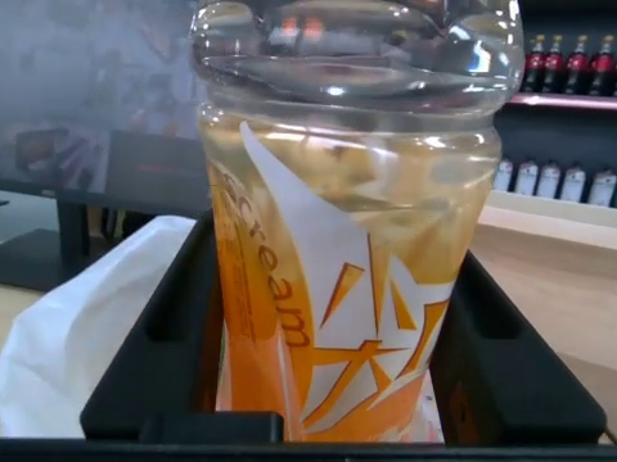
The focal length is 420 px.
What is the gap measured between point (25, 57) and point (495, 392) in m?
0.698

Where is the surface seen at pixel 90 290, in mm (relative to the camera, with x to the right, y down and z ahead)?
(-148, 41, 279)

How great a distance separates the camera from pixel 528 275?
1.536ft

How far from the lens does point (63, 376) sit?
0.862 ft

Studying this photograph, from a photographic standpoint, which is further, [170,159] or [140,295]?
[170,159]

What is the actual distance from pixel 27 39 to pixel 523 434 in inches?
27.86

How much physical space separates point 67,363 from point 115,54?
44.4 centimetres

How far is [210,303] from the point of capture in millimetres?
89

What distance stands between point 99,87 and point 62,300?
0.404 m

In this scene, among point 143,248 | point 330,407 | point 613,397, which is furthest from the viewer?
point 613,397

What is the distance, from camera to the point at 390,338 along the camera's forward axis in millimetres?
86

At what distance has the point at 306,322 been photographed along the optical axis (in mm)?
82

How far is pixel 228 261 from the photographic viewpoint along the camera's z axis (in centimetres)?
8.8

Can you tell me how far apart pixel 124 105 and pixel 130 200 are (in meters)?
0.128

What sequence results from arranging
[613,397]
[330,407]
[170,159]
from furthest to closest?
[170,159]
[613,397]
[330,407]

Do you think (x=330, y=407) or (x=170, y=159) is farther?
(x=170, y=159)

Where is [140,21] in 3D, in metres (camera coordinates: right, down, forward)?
(-0.221, -0.278, 0.542)

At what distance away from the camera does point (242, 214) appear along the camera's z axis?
80 mm

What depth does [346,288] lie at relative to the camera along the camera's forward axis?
0.079 meters

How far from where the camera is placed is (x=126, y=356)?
73 mm

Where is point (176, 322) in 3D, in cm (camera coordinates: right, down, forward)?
(-2.7, 1.9, 8.6)

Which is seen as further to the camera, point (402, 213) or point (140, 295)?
point (140, 295)

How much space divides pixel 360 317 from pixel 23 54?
676 mm
